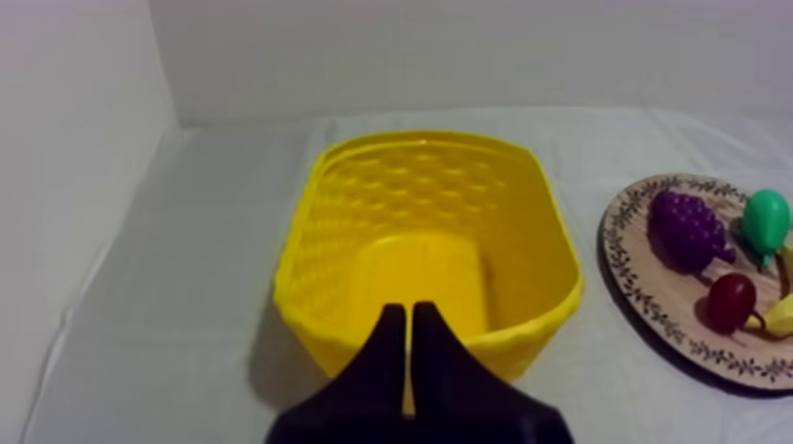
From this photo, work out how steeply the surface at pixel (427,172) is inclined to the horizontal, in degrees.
84

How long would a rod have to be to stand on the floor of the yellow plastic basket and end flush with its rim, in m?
0.111

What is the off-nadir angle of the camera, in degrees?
49

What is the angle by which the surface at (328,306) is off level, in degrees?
75

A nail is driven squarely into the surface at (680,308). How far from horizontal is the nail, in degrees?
78

